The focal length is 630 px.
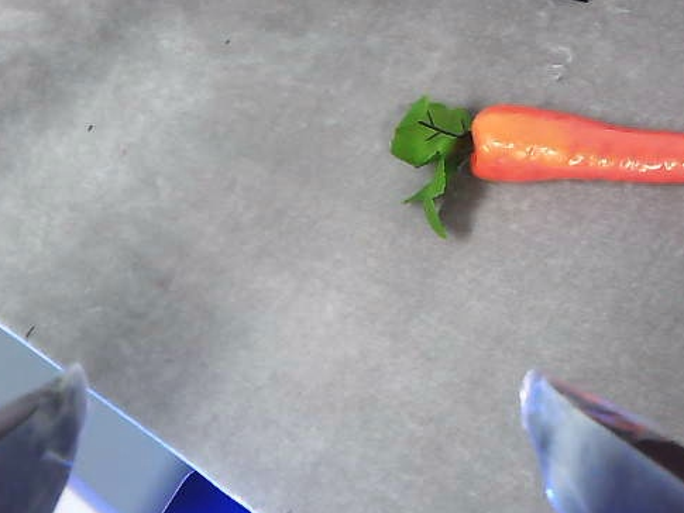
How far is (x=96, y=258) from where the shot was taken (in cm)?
42.3

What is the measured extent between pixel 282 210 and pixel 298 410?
12.4 centimetres

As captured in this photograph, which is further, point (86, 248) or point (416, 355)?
point (86, 248)

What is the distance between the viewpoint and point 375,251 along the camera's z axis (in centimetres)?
37.0

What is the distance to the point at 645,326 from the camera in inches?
12.46

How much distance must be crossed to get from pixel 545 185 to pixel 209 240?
0.204 meters

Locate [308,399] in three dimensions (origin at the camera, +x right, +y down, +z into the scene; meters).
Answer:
(-0.019, 0.079, 0.349)

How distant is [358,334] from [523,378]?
8.9 centimetres

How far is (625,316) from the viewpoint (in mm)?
321

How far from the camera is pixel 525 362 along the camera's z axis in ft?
1.067

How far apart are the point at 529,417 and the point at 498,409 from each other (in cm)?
19.5

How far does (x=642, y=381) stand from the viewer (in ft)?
1.012

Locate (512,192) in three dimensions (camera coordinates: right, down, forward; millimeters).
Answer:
(95, -36, 360)

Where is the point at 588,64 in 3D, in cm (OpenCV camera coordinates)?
(14.1, -11.0, 37.6)

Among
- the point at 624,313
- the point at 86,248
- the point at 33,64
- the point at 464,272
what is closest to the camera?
the point at 624,313

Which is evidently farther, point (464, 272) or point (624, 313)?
point (464, 272)

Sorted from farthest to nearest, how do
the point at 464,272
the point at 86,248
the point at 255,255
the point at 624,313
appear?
1. the point at 86,248
2. the point at 255,255
3. the point at 464,272
4. the point at 624,313

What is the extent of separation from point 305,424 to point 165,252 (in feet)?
0.488

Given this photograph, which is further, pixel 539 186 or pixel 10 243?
pixel 10 243

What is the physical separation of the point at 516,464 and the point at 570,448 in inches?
8.20

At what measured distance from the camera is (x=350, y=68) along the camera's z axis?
0.422 metres

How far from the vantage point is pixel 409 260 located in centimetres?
36.2

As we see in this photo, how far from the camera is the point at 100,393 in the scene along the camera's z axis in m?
0.386
